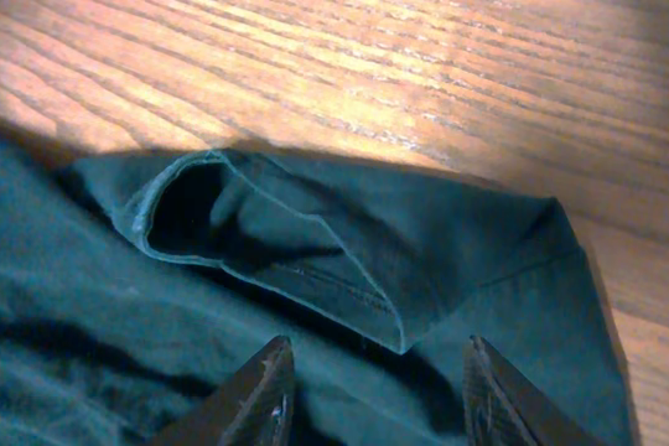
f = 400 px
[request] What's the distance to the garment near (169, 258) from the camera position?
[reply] 15.4 centimetres
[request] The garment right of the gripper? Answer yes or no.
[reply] no
